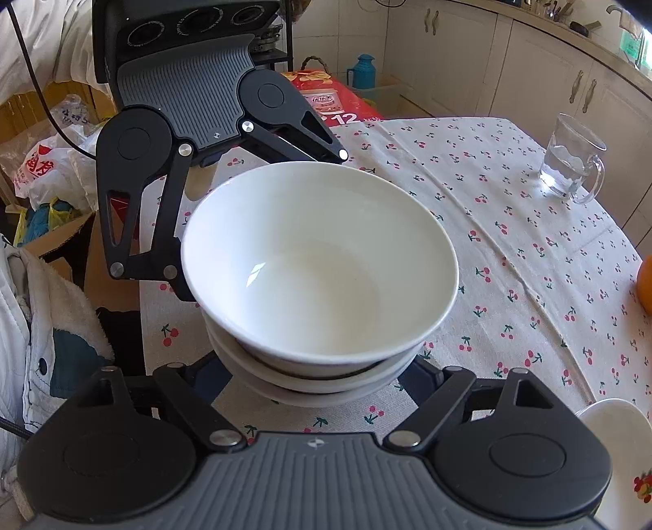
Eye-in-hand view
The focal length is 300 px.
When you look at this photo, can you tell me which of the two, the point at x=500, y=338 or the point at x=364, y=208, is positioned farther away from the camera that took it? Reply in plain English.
The point at x=500, y=338, by depth.
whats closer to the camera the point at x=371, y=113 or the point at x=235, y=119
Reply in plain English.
the point at x=235, y=119
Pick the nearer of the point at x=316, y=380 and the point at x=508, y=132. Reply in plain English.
That would be the point at x=316, y=380.
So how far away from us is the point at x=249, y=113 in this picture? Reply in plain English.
The point at x=249, y=113 sits about 0.153 m away.
